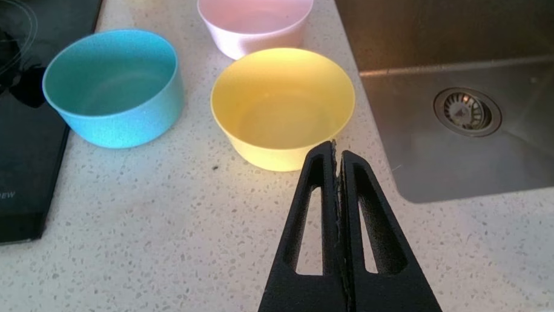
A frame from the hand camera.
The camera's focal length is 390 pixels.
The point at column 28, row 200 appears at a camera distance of 12.9 inches.
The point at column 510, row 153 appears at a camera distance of 23.9 inches.
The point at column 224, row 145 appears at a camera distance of 14.2 inches.
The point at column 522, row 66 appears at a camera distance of 29.0 inches.
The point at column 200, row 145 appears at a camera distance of 14.2 inches.
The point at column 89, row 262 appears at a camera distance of 11.8 inches.
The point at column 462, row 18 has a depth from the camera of 26.0 inches.
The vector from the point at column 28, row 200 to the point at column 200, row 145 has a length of 5.8 inches.
